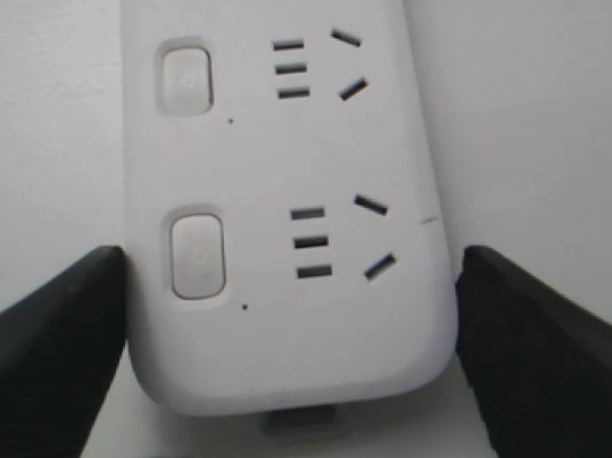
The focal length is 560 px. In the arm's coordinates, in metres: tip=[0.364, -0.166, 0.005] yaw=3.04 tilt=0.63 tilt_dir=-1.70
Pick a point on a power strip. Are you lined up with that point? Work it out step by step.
Power strip: pixel (292, 344)
Spot straight below the gripper: (298, 309)
Gap right in the image ≈ -0.001 m
Gap up in the image ≈ -0.007 m
Image right, in the arm's axes = (cos(yaw), sin(yaw)) = (cos(3.04), sin(3.04)) = (-0.995, 0.101)
Image up, in the arm's axes = (-sin(yaw), cos(yaw)) = (-0.101, -0.995)
Move = gap right × image right + gap up × image up = -0.001 × (-0.995, 0.101) + (-0.007) × (-0.101, -0.995) = (0.002, 0.007) m
New position = tip + move = (0.364, -0.166) + (0.002, 0.007) = (0.366, -0.159) m
Distance to move = √(0.002² + 0.007²) = 0.007 m
Lined up (within 0.02 m)? 0.007 < 0.02, so yes
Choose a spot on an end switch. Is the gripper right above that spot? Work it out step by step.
End switch: pixel (198, 252)
Spot straight below the gripper: (298, 309)
Gap right in the image ≈ -0.020 m
Gap up in the image ≈ 0.011 m
Image right, in the arm's axes = (cos(yaw), sin(yaw)) = (cos(3.04), sin(3.04)) = (-0.995, 0.101)
Image up, in the arm's axes = (-sin(yaw), cos(yaw)) = (-0.101, -0.995)
Move = gap right × image right + gap up × image up = -0.020 × (-0.995, 0.101) + 0.011 × (-0.101, -0.995) = (0.019, -0.013) m
New position = tip + move = (0.364, -0.166) + (0.019, -0.013) = (0.383, -0.179) m
Distance to move = √(0.019² + (-0.013)²) = 0.023 m
Lined up (within 0.02 m)? 0.023 ≥ 0.02, so no
